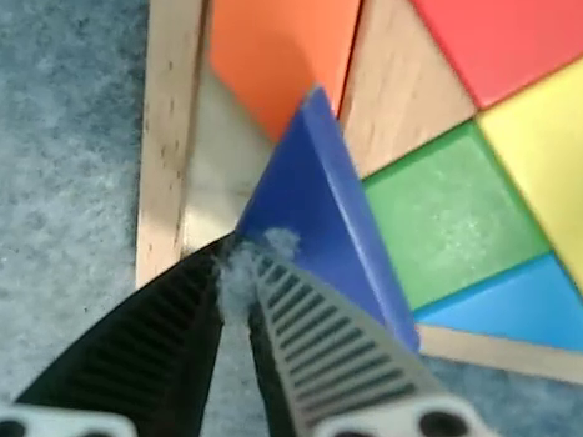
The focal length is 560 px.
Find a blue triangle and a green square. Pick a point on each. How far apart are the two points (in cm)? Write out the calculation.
Blue triangle: at (531, 304), depth: about 12.2 cm
Green square: at (456, 225), depth: about 11.4 cm
Difference in the image plane: about 2.6 cm
Depth difference = 12.2 - 11.4 = 0.8 cm
Total distance = sqrt(difference in the image plane^2 + depth difference^2) = sqrt(2.6^2 + 0.8^2) = 2.7 cm
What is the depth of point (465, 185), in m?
0.110
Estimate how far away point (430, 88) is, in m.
0.104
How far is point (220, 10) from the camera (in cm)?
10.2
